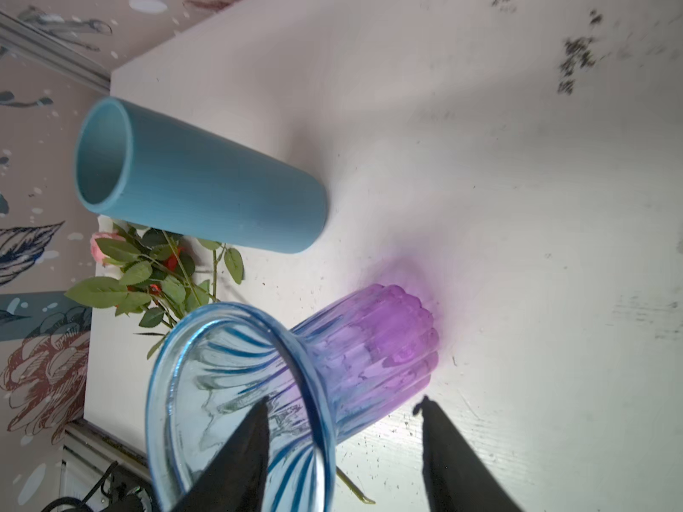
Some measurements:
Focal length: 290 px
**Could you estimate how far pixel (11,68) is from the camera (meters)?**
0.561 meters.

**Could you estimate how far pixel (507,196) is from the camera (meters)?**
0.264 meters.

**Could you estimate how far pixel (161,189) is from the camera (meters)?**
0.191 meters.

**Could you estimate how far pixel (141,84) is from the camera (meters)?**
0.584 meters.

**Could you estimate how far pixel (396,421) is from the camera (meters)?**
0.302 meters.

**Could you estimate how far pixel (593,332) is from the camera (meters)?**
0.230 meters.

